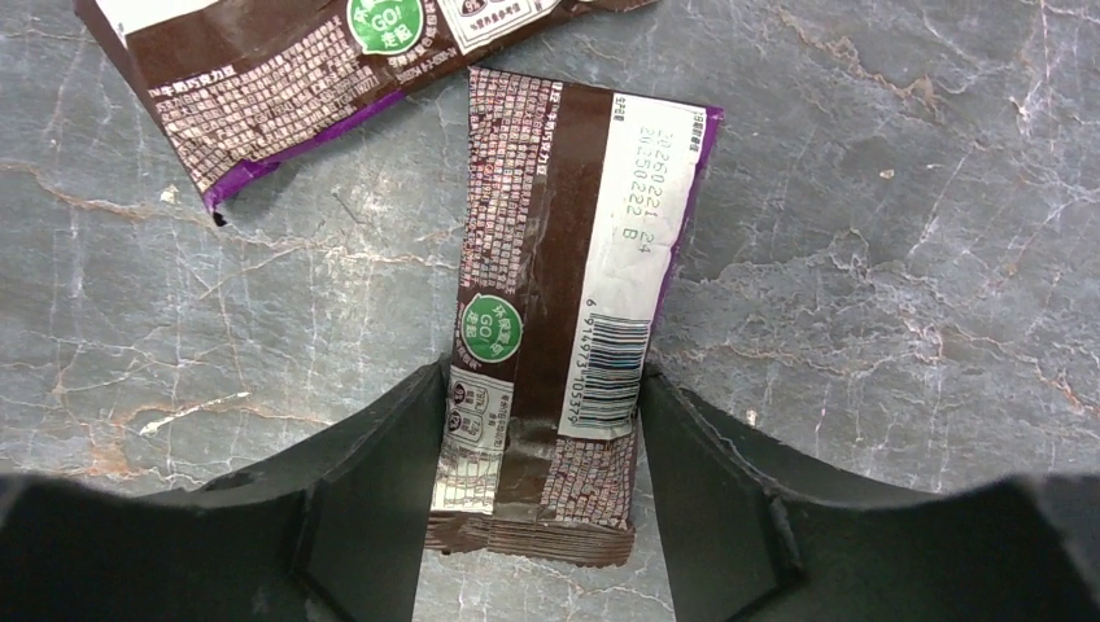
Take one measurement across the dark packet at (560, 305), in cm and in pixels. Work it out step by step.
Physical size ≈ 11.7 cm
Endpoints: (519, 554), (597, 89)
Size in the image = √((597 − 519)² + (554 − 89)²) = 471 px
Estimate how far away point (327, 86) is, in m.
0.13
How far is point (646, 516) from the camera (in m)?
0.16
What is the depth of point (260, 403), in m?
0.15
